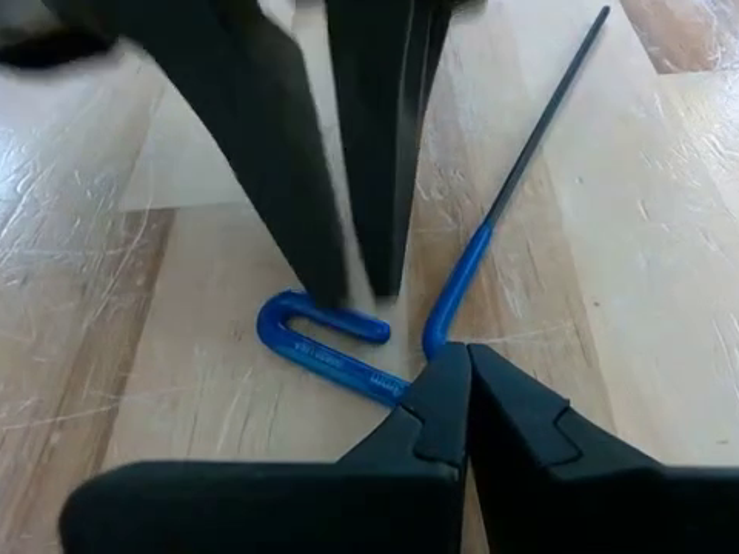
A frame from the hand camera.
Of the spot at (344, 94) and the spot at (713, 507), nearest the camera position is the spot at (713, 507).
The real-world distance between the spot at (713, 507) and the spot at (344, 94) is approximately 8 cm.
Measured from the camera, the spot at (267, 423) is 14 cm away.
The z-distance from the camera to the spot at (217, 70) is 8 cm.
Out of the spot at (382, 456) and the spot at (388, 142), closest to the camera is the spot at (382, 456).
